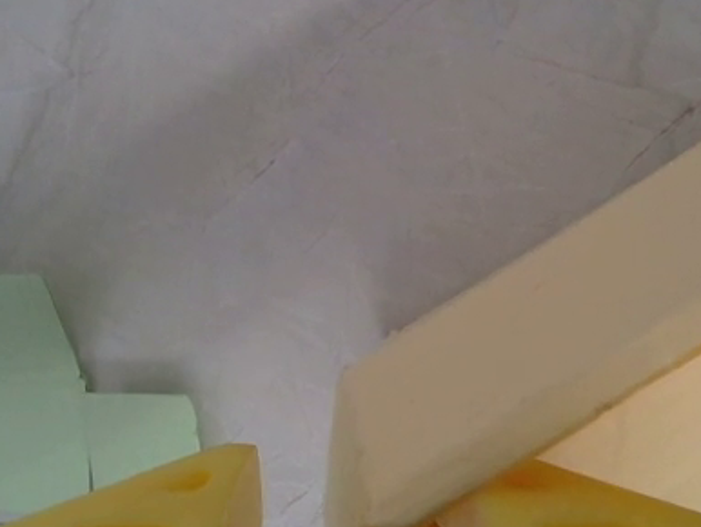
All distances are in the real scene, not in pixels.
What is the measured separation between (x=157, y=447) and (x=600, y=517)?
6.61 inches

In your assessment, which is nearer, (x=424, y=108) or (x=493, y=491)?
(x=493, y=491)

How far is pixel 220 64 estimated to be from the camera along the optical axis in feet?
0.720

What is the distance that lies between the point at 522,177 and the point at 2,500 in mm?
190

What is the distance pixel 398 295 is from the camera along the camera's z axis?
0.214 metres

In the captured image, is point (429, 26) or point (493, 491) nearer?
point (493, 491)

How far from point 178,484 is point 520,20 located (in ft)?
0.574

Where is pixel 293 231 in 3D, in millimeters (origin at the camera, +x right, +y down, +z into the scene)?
(-17, -10, 218)

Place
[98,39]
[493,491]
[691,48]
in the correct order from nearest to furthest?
[493,491]
[691,48]
[98,39]

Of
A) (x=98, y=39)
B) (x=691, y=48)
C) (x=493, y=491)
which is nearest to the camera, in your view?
(x=493, y=491)

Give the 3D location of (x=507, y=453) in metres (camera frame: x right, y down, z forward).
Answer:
(0.017, 0.021, 0.080)

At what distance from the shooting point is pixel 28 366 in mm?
227

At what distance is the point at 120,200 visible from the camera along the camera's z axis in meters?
0.224

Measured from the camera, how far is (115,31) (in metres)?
0.224

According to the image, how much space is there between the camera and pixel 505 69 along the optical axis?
20.9 centimetres

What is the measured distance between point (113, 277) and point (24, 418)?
0.053 metres

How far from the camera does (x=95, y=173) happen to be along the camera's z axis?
0.225m

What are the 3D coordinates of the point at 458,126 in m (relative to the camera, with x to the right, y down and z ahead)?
(0.032, -0.041, 0.211)

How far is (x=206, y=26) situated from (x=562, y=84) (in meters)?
0.111

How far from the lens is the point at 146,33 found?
222 mm

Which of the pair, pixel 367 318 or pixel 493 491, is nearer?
pixel 493 491

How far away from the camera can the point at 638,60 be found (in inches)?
8.06

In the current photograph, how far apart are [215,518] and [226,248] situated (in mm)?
153
